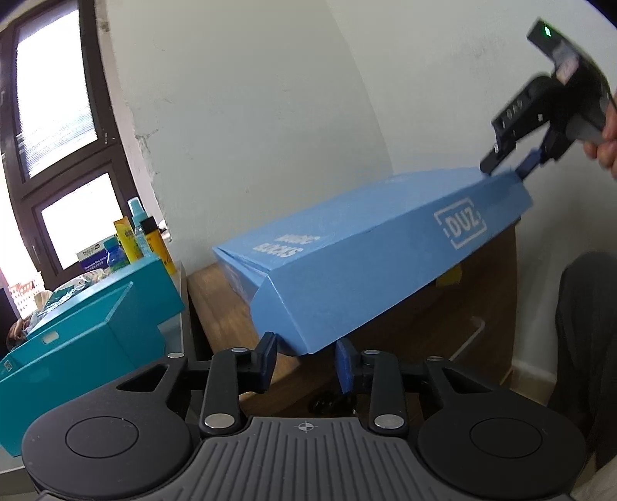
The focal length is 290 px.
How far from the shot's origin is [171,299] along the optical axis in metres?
0.24

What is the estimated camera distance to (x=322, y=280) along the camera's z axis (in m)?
0.16

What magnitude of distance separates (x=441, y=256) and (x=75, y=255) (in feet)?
5.26

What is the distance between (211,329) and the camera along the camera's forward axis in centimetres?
26.5

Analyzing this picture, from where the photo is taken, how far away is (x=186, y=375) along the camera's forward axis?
0.09 meters

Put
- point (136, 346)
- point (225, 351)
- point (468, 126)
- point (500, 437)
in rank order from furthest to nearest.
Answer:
point (468, 126) → point (136, 346) → point (225, 351) → point (500, 437)

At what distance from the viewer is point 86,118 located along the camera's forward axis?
3.322 feet

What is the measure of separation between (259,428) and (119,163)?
1.52 meters

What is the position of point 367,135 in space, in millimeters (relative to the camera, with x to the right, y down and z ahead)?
(159, -343, 677)

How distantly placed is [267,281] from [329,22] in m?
0.79

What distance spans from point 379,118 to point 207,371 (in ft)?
2.49

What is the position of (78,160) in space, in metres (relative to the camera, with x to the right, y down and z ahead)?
(-1.142, -0.546, 1.042)

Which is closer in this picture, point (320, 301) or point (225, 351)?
point (225, 351)

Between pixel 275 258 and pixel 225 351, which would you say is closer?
pixel 225 351

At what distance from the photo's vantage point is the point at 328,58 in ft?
1.94

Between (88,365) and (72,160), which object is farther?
(72,160)

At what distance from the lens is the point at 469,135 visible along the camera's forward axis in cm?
47.7

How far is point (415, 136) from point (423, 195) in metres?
0.48

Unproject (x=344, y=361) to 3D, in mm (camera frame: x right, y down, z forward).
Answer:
(15, 36, 108)

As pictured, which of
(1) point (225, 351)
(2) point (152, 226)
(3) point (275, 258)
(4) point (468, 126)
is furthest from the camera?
(4) point (468, 126)

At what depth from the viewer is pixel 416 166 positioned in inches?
25.66

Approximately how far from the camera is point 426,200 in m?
0.21

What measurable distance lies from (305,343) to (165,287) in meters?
0.16
